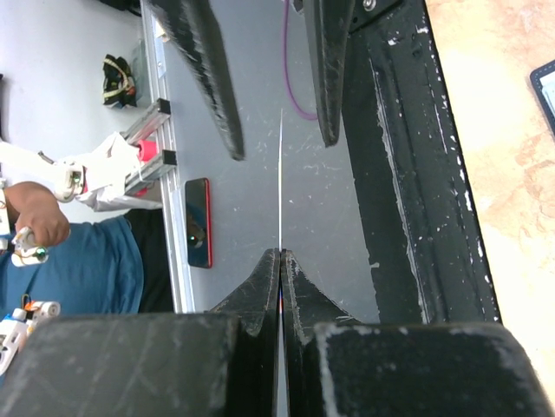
### distance camera pixel (x=298, y=20)
Options: 0.430 m | 0.104 m | 0.051 m | 0.212 m
0.430 m

### Given 0.7 m, is pixel (x=477, y=109) nearer the camera than that?
Options: No | Yes
Yes

### Tell me the distance from the viewpoint to pixel (x=77, y=274).
Options: 0.884 m | 0.239 m | 0.572 m | 0.370 m
0.884 m

### how much further is pixel (x=214, y=86) than pixel (x=134, y=371) from the cam
Options: 0.089 m | 0.041 m
0.089 m

### Checking: how far is pixel (x=375, y=231) from my camera right now?
Options: 0.150 m | 0.232 m | 0.358 m | 0.097 m
0.358 m

### So how far away from us is pixel (x=36, y=89) in this picture?
Options: 3.290 m | 5.282 m | 2.050 m | 1.277 m
2.050 m

### So how far is pixel (x=36, y=89) from pixel (x=77, y=274)?
Options: 1.770 m | 3.321 m | 6.232 m
1.770 m

